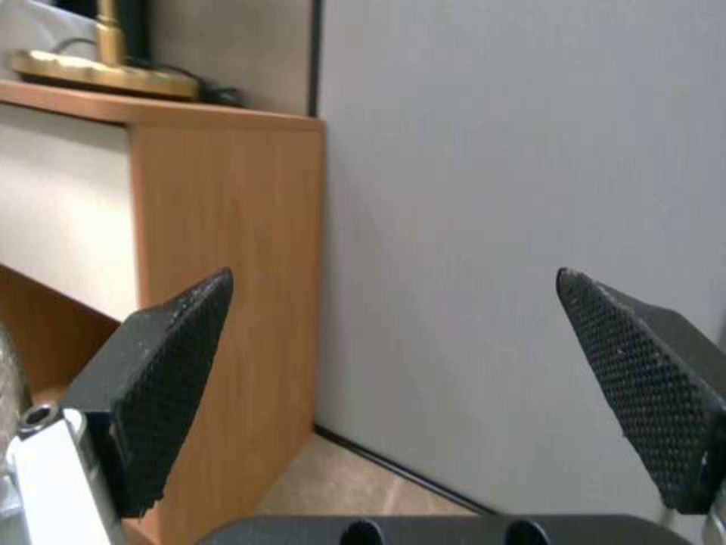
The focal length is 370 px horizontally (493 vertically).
**Work out how far pixel column 56, row 320 is from the camera's viewpoint. Reply in plain English.**
Pixel column 56, row 320 is at a depth of 59.6 centimeters.

**Find the distance between pixel column 276, row 475 and the camera. Reply in plain English.**
Pixel column 276, row 475 is at a depth of 58.2 centimeters.

**Range to pixel column 510, row 105? Reply in plain English.**
The camera is separated from pixel column 510, row 105 by 42.2 centimeters.

**I'm trying to figure out if pixel column 299, row 180 or pixel column 636, row 243 is closer to the camera. Which? Reply in plain English.**
Between pixel column 636, row 243 and pixel column 299, row 180, the nearer to the camera turns out to be pixel column 636, row 243.

